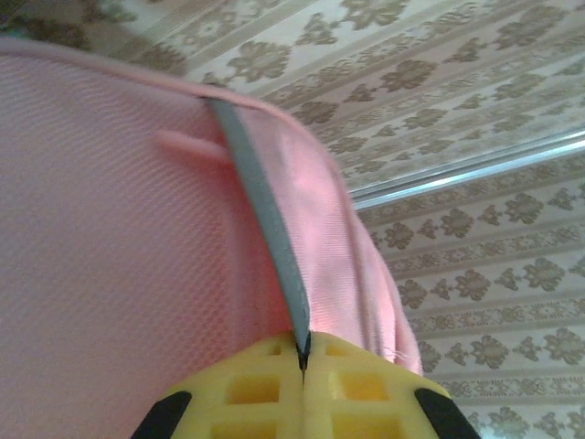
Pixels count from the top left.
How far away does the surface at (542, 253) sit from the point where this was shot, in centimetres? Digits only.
73.0
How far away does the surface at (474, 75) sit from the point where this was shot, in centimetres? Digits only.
47.8
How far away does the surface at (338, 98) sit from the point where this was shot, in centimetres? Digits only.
48.5
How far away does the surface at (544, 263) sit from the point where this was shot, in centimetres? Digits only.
72.6
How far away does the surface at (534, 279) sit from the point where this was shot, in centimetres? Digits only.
73.0
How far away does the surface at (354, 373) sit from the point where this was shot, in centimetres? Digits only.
7.1
